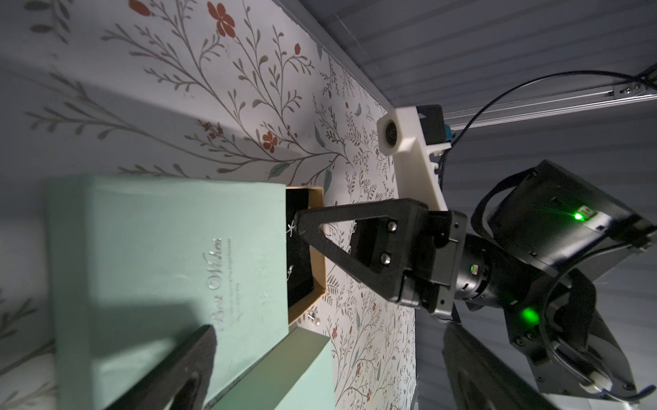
**Work out where to send the fingers, relative to themselves, to reach the mint-green box lid at [167, 251]. I need it in cm. Leave out the unit. Positive means left and down and forward.**
6.1, -3.3, 0.9

